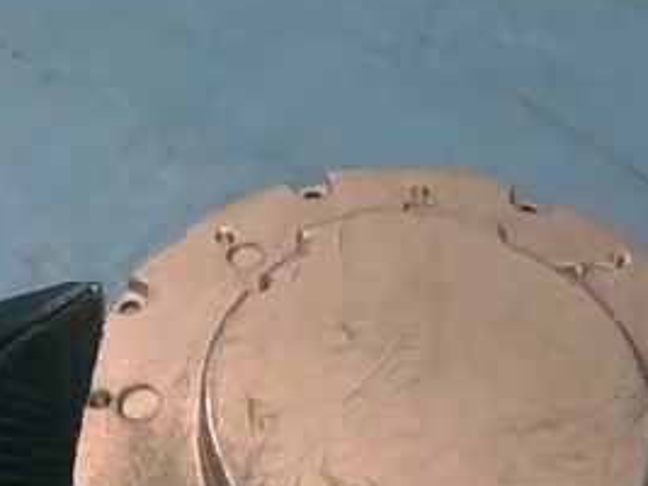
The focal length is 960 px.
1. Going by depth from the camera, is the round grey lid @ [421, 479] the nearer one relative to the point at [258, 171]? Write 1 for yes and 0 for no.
1
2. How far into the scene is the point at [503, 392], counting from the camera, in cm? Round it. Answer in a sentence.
It's 11 cm away.
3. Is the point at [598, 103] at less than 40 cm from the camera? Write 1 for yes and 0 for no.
1
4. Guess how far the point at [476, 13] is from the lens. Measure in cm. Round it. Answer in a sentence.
I'd estimate 25 cm.
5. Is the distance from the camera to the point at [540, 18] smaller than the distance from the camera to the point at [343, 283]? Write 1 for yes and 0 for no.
0
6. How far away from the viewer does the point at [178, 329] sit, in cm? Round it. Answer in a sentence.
The camera is 12 cm from the point at [178, 329].
